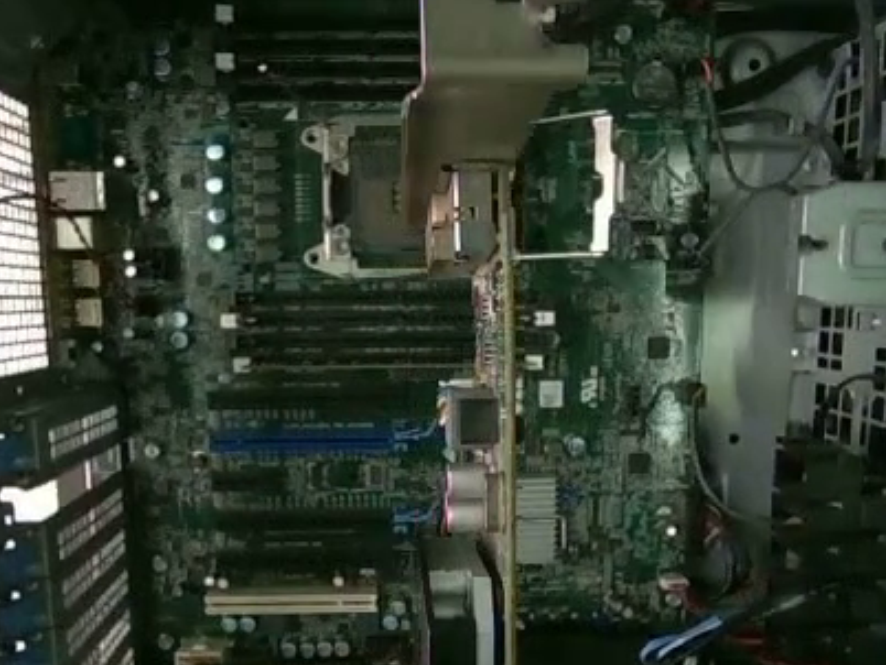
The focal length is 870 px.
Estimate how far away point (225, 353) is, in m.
0.425
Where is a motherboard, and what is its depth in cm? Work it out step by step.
Position in the image: (245, 280)
Endpoints: (71, 346), (695, 301)
Size in the image = sqrt((695 - 71)**2 + (346 - 301)**2) = 626 px
Physical size ~ 30.1 cm
Distance = focal length * physical size / size in the image = 870 * 30.1 / 626 = 41.8 cm
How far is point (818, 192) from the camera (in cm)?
34.1
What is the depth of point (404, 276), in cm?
41.9
